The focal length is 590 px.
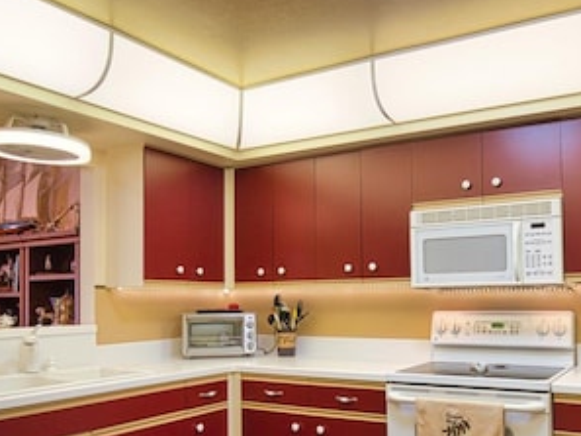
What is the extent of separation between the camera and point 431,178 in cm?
313

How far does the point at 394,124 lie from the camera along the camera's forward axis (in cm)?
313

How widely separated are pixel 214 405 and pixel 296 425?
1.48 ft

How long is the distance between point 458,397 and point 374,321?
3.48 ft

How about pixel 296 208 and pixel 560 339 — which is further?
pixel 296 208

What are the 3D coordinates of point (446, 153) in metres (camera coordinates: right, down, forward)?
(0.83, -0.33, 3.10)

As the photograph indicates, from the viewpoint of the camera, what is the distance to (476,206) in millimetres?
2918

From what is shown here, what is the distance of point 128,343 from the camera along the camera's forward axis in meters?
3.47

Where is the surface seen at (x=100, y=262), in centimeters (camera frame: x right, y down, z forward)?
(-103, 26, 343)

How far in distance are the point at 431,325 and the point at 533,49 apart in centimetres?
152

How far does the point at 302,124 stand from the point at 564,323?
1.75m

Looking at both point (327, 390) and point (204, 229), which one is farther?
point (204, 229)

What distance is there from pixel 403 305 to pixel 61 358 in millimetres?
1853

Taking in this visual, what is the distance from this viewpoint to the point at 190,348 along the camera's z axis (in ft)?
11.6

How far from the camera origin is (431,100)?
117 inches

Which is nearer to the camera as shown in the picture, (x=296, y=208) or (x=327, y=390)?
(x=327, y=390)

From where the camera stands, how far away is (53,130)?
9.24 ft

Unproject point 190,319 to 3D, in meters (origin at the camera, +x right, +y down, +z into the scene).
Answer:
(-0.57, 0.61, 3.54)

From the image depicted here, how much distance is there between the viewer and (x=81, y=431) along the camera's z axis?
8.23 ft

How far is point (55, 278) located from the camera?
12.7 feet

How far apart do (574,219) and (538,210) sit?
17 cm
